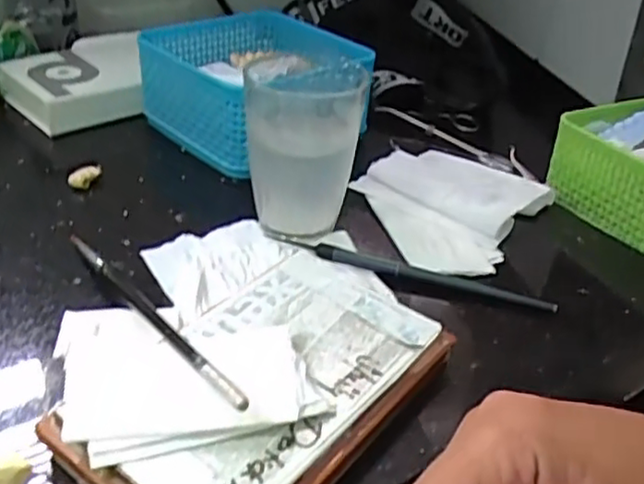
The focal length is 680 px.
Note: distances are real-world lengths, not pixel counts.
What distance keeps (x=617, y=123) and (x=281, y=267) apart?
0.907ft

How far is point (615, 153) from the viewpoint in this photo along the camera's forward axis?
1.420ft

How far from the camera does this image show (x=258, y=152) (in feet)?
1.204

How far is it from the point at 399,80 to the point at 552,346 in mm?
318

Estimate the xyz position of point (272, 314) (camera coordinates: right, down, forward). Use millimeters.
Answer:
(-22, 33, 307)

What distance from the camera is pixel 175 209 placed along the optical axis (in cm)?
41.3

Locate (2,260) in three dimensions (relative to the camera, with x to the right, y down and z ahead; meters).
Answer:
(-0.170, 0.010, 0.364)

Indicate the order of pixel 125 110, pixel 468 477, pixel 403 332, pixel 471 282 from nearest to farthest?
pixel 468 477 → pixel 403 332 → pixel 471 282 → pixel 125 110

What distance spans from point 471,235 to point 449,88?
26.2 cm

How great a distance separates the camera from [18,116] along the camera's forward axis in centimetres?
50.5

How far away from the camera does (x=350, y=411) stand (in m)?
0.268

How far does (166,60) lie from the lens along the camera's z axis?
45.7cm

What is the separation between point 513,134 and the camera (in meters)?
0.657

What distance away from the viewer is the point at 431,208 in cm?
42.7

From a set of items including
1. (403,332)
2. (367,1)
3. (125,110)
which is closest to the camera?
(403,332)

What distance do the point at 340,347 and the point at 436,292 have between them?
0.090 m

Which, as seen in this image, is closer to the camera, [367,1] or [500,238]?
[500,238]

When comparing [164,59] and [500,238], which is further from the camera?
[164,59]

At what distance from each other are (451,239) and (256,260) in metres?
0.117

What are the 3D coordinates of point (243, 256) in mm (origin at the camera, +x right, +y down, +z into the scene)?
(-43, 8, 377)

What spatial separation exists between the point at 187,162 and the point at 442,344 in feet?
0.783

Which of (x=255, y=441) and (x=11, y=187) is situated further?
(x=11, y=187)

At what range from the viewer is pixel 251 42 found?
0.559 meters
